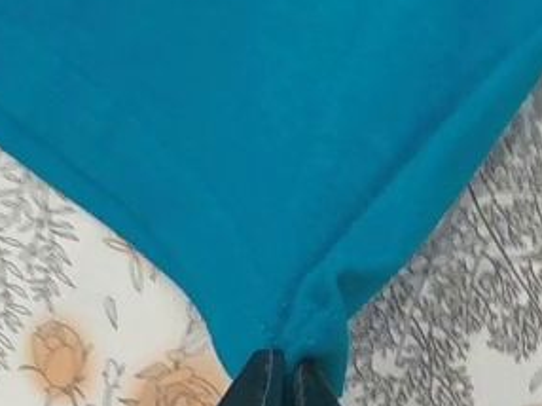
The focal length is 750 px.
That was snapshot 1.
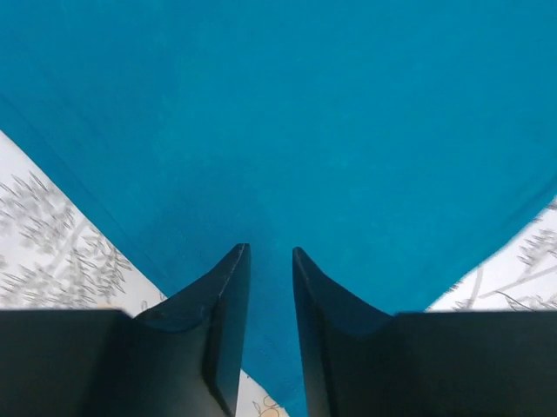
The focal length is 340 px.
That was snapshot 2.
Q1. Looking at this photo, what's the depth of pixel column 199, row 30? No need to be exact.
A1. 15 centimeters.

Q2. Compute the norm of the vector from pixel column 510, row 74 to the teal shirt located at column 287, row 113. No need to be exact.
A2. 11 centimeters.

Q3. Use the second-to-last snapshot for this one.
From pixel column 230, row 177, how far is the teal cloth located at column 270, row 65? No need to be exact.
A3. 3 centimeters.

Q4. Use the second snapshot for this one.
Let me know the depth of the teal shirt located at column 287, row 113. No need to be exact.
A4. 16 centimeters.

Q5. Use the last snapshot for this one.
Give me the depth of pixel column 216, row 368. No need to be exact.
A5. 7 centimeters.

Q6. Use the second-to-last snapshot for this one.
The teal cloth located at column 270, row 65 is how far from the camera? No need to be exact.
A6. 20 centimeters.

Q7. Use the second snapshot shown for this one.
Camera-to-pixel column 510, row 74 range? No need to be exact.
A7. 17 centimeters.

